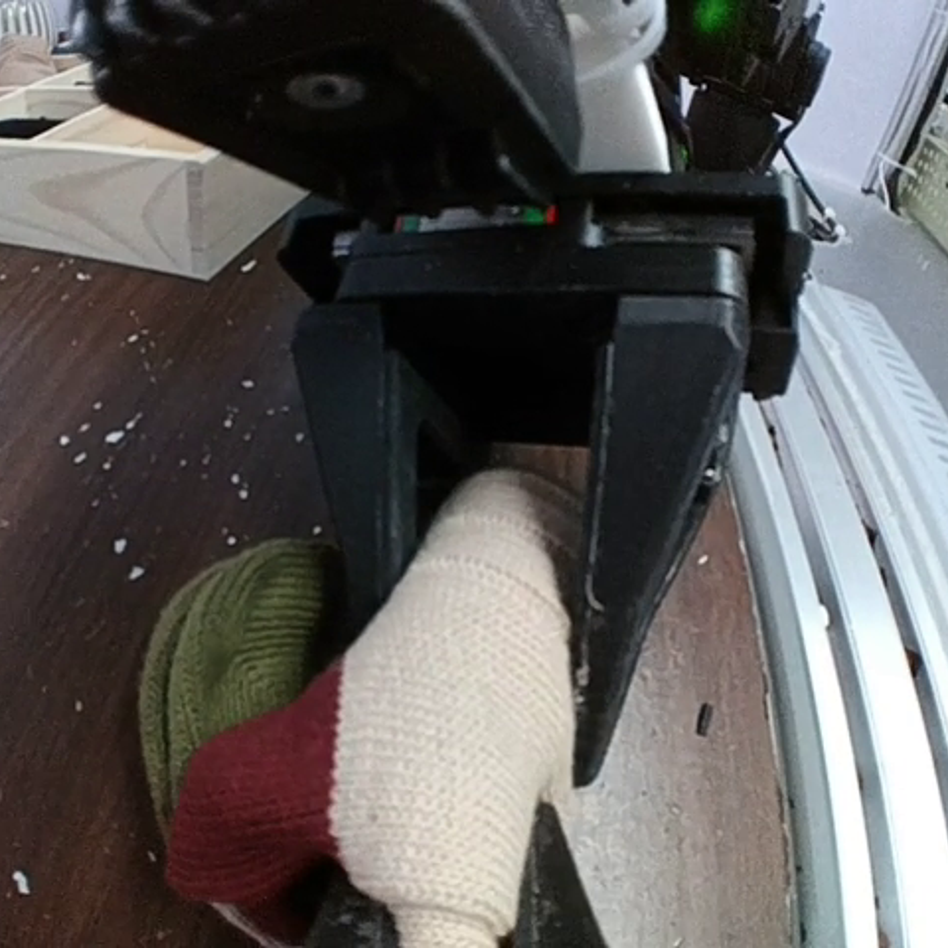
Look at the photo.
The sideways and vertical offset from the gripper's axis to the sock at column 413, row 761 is 0.2 inches to the left and 1.2 inches up.
